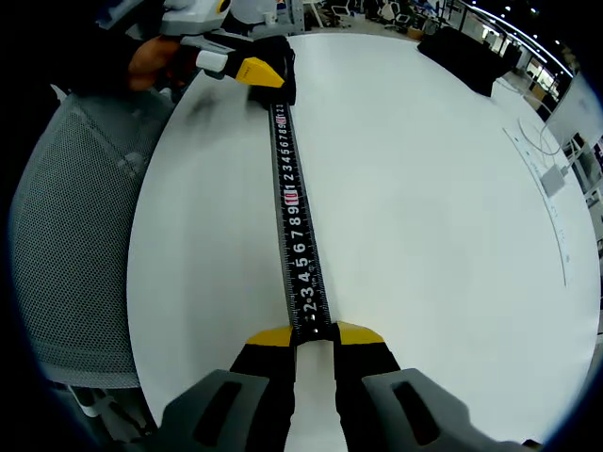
Query: distance camera the blade at (293,207)
A. 7.2 cm
B. 10.2 cm
C. 20.5 cm
D. 14.5 cm
Result: D.
Query: In this picture, how far from the camera is the surface at (417,145)?
A. 11.3 cm
B. 7.3 cm
C. 4.8 cm
D. 17.4 cm
Result: D.
Query: In this picture, how far from the camera is the surface at (357,88)?
A. 21.6 cm
B. 34.8 cm
Result: A.
Query: From the viewpoint of this shot, is the surface at (421,250) under 20 cm away?
A. No
B. Yes
Result: B.
Query: Estimate the distance between the camera and the surface at (415,335).
A. 11.6 cm
B. 6.2 cm
C. 3.3 cm
D. 21.8 cm
Result: A.
Query: Is it more than 40 cm from the camera to the surface at (253,128)?
A. No
B. Yes
Result: A.
Query: In this image, which is closer: the surface at (474,293) or the surface at (438,150)?
A. the surface at (474,293)
B. the surface at (438,150)
Result: A.
